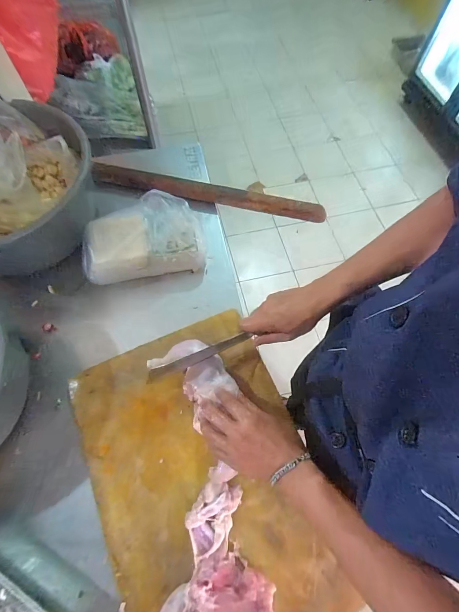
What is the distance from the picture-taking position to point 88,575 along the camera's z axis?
1.419ft

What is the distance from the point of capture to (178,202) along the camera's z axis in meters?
0.608

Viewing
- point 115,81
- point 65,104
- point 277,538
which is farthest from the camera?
point 115,81

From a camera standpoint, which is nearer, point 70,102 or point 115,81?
point 70,102

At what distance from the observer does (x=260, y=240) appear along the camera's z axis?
172.6cm

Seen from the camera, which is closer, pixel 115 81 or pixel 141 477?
pixel 141 477

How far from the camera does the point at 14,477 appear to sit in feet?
1.495

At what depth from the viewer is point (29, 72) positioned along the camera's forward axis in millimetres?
716

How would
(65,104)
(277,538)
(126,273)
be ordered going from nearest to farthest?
1. (277,538)
2. (126,273)
3. (65,104)

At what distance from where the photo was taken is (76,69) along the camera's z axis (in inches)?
42.90

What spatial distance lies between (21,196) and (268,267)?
118.8 cm

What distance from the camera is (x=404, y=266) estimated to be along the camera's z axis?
0.409 meters

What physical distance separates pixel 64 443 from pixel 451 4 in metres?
2.709

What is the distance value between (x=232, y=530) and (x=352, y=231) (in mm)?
1732

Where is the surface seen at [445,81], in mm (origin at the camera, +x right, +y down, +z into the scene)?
(1371, -1427, 1902)

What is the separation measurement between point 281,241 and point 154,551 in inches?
61.53

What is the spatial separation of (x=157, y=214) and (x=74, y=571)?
594mm

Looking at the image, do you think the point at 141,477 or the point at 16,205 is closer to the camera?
the point at 141,477

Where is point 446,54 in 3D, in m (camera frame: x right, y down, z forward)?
(1.316, -1.524, 1.811)

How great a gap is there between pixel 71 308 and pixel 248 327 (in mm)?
351

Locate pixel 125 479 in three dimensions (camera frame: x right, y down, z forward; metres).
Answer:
(-0.162, 0.270, 0.465)

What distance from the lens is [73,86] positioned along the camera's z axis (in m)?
1.049

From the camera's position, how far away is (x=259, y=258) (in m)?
1.625
